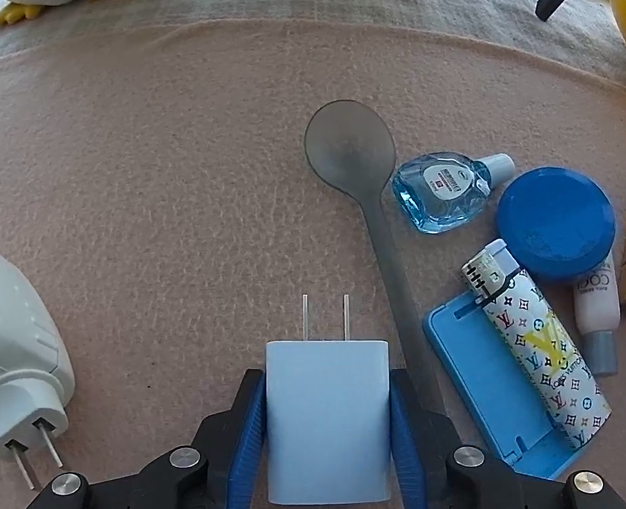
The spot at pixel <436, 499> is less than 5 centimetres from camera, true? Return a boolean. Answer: False
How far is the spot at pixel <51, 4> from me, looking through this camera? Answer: It's 20.7 centimetres away.
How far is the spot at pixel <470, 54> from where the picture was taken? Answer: The depth is 19.8 centimetres.
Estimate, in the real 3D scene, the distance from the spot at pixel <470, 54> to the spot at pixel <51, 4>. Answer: That's roughly 28.8 centimetres.
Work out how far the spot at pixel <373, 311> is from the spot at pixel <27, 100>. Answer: About 21.2 centimetres.
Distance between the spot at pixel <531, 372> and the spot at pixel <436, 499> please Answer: About 7.3 centimetres, straight-line.
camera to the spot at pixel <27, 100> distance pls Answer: Estimated at 17.2 centimetres.
